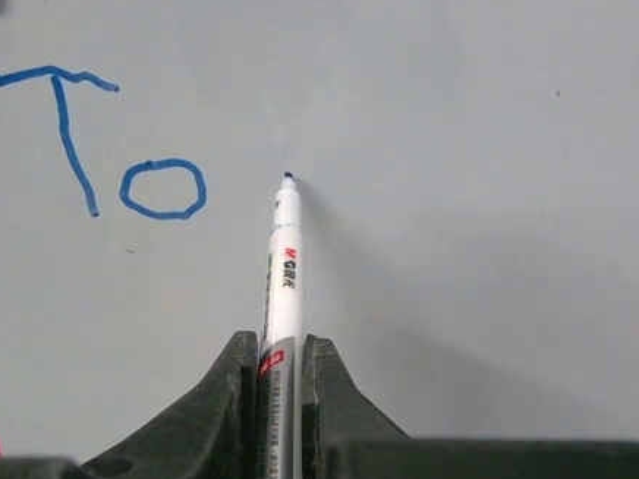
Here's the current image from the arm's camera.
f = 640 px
nearer item, the point at [255, 279] vs the point at [24, 88] = point at [24, 88]
larger camera distance the point at [50, 447] or the point at [437, 113] = point at [50, 447]
larger camera distance the point at [317, 271] or the point at [202, 459] = point at [317, 271]
the point at [607, 148] depth from viewpoint (cm) = 22.5
